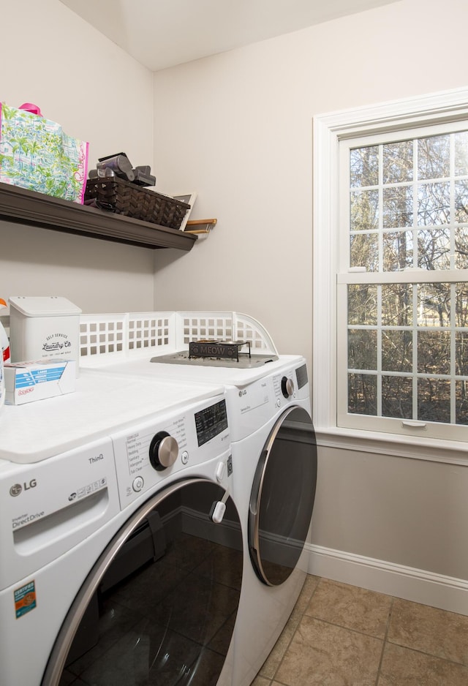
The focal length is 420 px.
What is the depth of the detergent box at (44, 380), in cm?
99.9
